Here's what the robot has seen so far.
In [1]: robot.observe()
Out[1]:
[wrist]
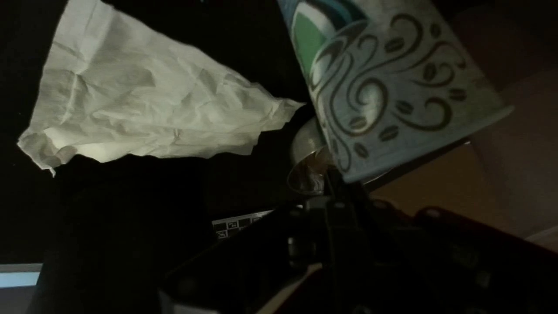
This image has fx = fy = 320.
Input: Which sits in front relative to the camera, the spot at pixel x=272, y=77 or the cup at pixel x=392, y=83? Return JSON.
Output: {"answer": "cup at pixel x=392, y=83"}
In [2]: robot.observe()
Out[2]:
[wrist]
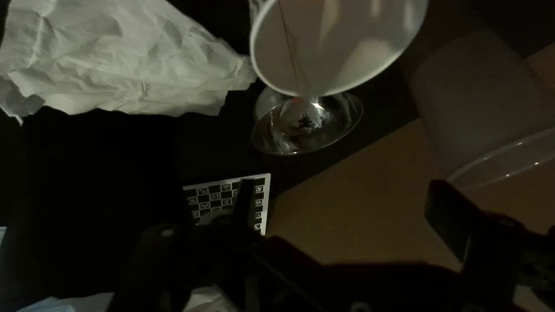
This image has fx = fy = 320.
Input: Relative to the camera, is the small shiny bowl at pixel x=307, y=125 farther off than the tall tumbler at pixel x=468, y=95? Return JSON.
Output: {"answer": true}
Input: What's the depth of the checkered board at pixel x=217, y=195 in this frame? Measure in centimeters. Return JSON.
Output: {"answer_cm": 57.2}
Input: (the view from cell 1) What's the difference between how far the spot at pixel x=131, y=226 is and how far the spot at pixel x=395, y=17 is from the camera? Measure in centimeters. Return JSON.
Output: {"answer_cm": 20.0}
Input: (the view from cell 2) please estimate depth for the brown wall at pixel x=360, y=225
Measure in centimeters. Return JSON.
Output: {"answer_cm": 57.6}
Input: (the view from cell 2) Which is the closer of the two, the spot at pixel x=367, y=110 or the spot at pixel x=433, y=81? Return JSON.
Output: {"answer": "spot at pixel x=433, y=81"}
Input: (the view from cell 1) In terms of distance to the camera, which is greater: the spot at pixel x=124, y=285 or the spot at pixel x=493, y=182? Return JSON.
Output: {"answer": "spot at pixel x=124, y=285"}
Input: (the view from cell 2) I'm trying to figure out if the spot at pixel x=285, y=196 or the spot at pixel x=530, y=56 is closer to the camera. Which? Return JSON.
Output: {"answer": "spot at pixel x=530, y=56"}
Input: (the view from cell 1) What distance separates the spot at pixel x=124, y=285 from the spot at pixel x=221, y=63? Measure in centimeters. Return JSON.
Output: {"answer_cm": 21.0}
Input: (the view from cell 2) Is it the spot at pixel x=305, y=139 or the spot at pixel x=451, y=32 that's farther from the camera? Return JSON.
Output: {"answer": "spot at pixel x=305, y=139"}
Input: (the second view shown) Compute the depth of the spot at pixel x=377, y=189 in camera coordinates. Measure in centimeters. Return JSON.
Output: {"answer_cm": 56.7}
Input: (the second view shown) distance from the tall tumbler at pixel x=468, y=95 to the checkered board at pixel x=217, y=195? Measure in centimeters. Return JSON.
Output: {"answer_cm": 44.1}
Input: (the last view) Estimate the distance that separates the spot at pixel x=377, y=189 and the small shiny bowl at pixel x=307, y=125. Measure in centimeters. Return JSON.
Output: {"answer_cm": 26.2}
